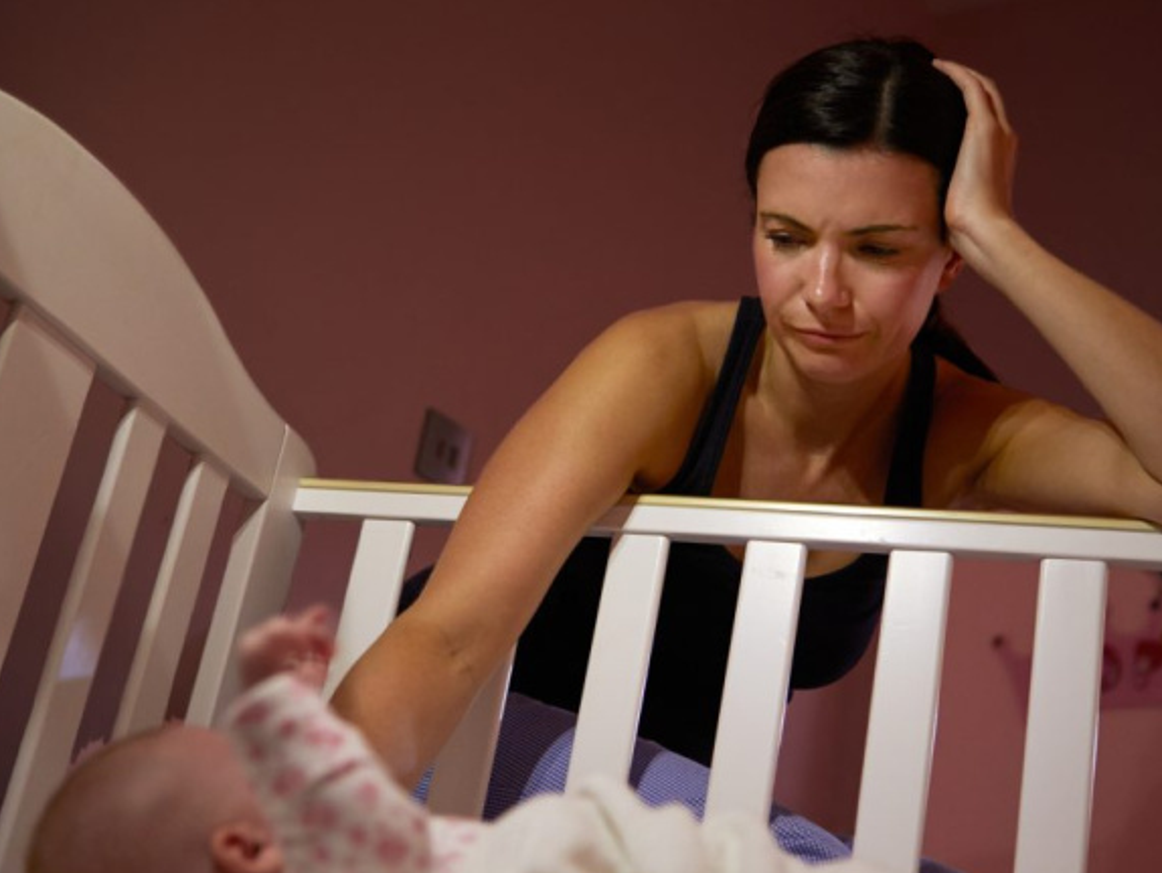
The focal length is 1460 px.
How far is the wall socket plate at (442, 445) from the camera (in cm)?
192.3
